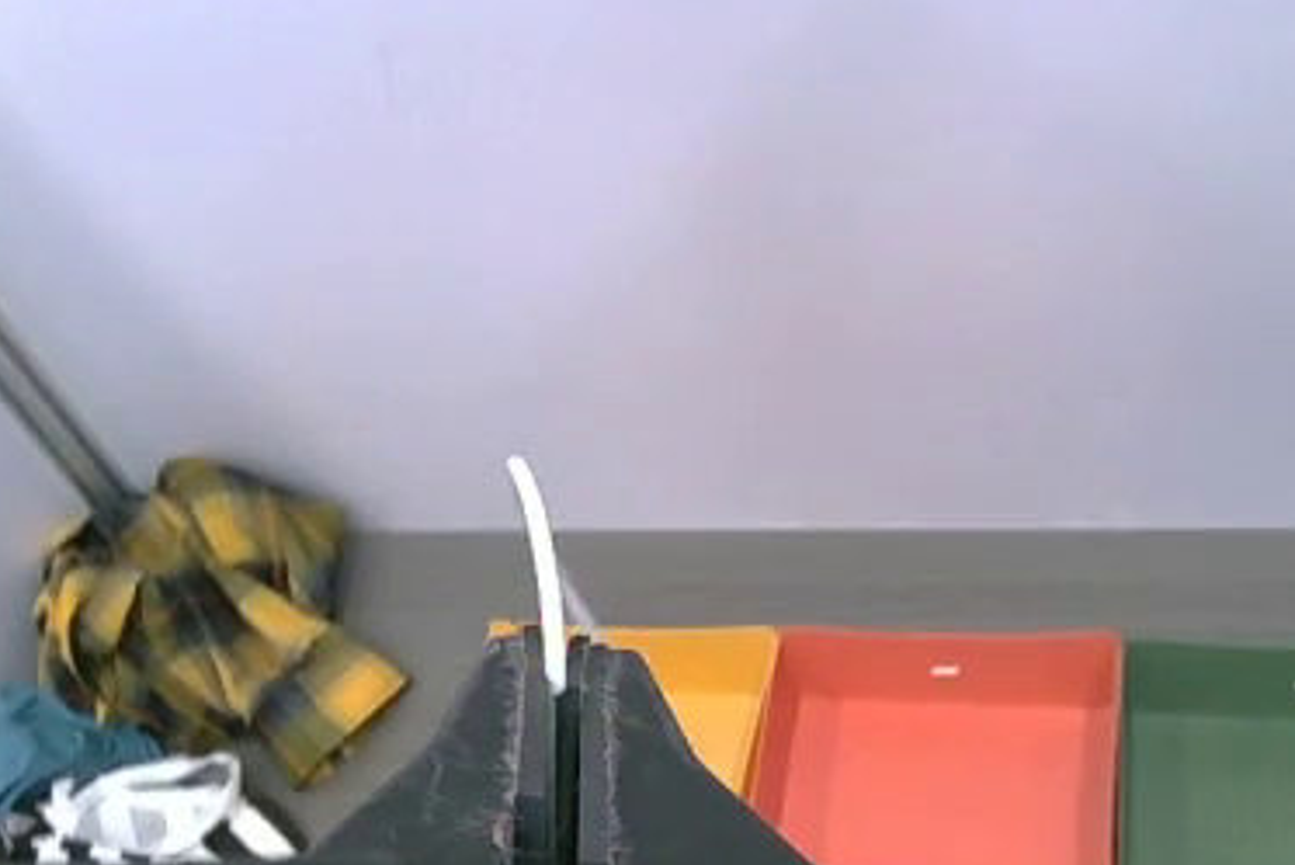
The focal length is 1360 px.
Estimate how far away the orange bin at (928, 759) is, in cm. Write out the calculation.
Actual size: about 19.2 cm
Opposite edges: (759, 757), (1116, 761)
Size in the image = sqrt((1116 - 759)^2 + (761 - 757)^2) = 357 px
Distance = focal length * actual size / size in the image = 1360 * 19.2 / 357 = 73.1 cm
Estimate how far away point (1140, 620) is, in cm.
78.6
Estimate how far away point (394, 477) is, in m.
0.981
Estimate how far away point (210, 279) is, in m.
0.868
